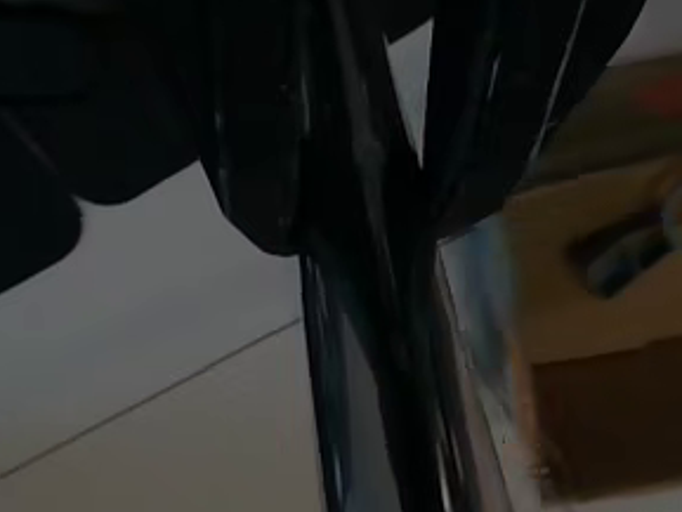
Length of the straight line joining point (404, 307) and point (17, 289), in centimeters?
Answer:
about 70.1 centimeters
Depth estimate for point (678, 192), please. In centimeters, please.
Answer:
about 70.6 centimeters
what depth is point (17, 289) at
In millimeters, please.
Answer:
about 737 millimeters
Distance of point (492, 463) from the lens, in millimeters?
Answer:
about 88 millimeters
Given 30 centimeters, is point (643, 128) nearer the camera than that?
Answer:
no
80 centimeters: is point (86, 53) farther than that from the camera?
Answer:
no
